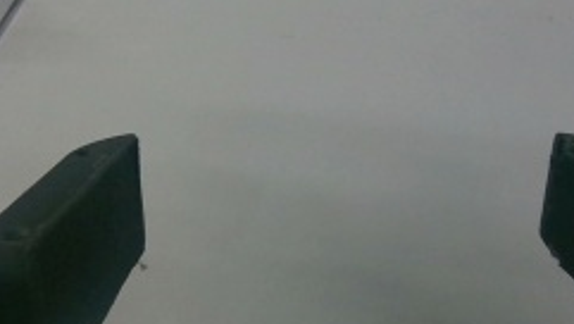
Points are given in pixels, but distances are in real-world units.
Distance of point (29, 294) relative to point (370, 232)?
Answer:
Roughly 0.102 m.
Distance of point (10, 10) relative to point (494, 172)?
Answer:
Roughly 0.205 m.
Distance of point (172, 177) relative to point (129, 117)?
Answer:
Roughly 0.031 m.
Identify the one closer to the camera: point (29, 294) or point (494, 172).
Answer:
Point (29, 294).
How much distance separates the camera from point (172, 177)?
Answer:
Roughly 0.170 m.
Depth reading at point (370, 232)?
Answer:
Roughly 0.151 m.
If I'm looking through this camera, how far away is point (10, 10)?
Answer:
Roughly 0.220 m.
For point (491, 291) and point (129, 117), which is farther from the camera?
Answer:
Point (129, 117).
